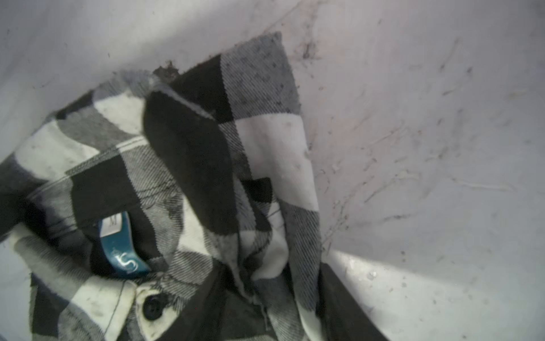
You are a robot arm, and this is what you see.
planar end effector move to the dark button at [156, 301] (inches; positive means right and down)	[-2.6, +1.1]
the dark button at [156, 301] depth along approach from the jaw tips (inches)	0.2
